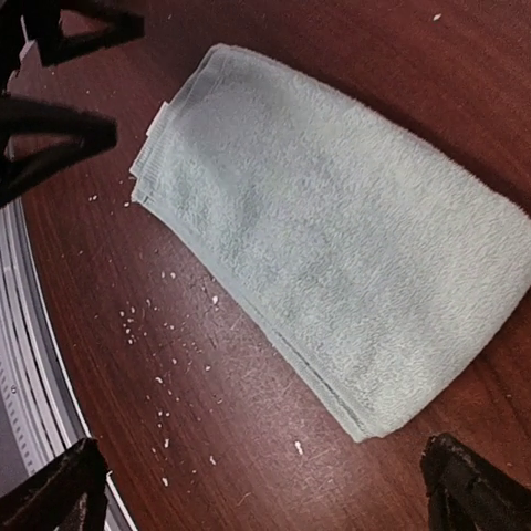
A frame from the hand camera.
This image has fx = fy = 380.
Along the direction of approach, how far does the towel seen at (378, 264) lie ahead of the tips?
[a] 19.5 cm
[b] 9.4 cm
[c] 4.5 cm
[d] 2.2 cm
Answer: b
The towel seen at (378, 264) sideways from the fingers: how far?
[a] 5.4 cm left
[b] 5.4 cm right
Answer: b
